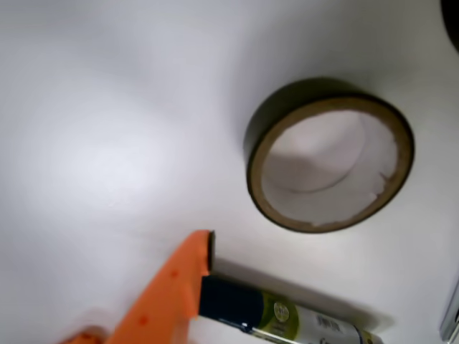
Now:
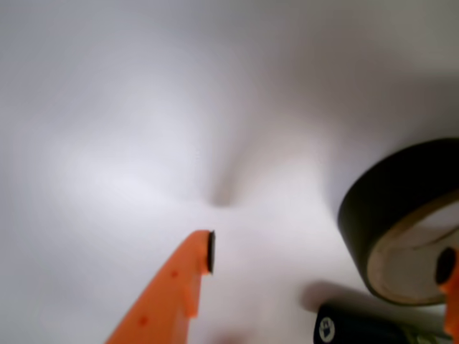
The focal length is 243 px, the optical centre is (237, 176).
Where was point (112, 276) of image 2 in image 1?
[1, 236]
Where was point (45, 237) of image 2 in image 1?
out of view
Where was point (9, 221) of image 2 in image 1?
out of view
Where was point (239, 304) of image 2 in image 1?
[119, 268]
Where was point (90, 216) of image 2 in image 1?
out of view
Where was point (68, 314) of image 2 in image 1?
out of view
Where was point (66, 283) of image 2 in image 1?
out of view
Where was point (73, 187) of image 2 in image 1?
out of view
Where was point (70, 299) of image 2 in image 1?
out of view
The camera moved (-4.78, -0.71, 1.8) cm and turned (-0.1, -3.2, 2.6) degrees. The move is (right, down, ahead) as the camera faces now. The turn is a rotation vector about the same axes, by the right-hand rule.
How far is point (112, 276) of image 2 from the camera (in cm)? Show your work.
Same point in image 1: (1, 236)
Lens distortion: small
With the camera's turn undone = (1, 236) rotated by (0.1, 3.2, -2.6) degrees = (29, 242)
Parallax in x = 29 - 112 = -83 px
Pixels from centre = 29 - 237 = -208 px
Depth = (focal length · move right - pixels from centre · move ahead) / parallax = (243 · (-4.78) - (-208) · 1.8) / (-83) = (-1161.54 - (-374.4)) / (-83) = -787.14 / (-83) = 9.5 cm
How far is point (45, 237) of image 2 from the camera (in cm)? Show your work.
Same point in image 1: out of view, so can't triangulate
Depth by eye ≈ 8.0 cm
